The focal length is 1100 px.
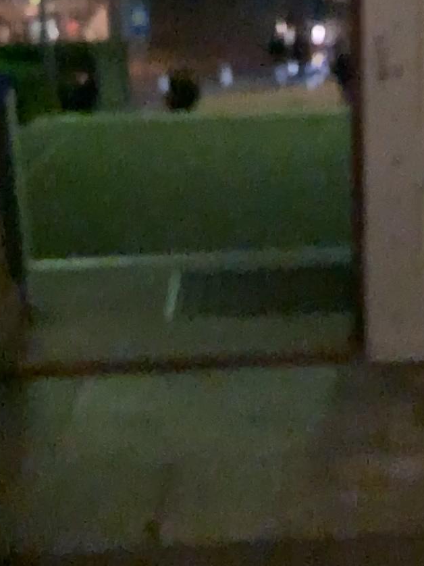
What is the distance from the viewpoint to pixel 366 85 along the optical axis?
3780 millimetres

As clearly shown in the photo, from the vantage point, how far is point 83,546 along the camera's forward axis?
9.61 ft

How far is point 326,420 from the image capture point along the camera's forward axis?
11.9 ft

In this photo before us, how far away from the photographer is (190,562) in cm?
283

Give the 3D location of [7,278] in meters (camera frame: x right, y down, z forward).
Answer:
(-0.82, -0.02, 4.49)

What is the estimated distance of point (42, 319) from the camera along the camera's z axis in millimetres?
4690

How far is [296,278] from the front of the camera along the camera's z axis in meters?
4.89

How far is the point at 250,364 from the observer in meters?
4.12

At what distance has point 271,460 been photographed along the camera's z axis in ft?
11.0

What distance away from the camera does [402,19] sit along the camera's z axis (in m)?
3.69
